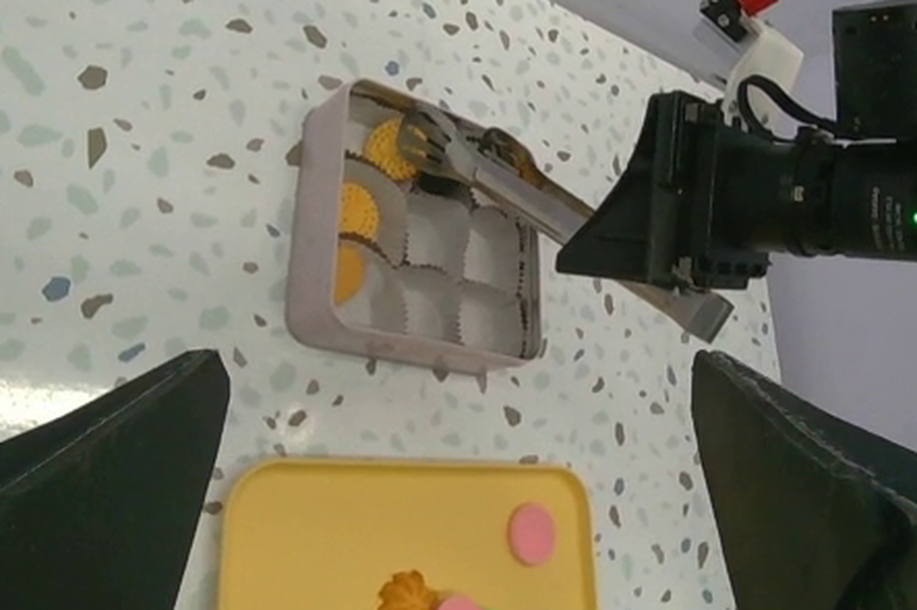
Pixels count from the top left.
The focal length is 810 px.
[request] from the fingertips, is the yellow plastic tray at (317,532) under 0.88 m away
(Y/N)
[reply] Y.
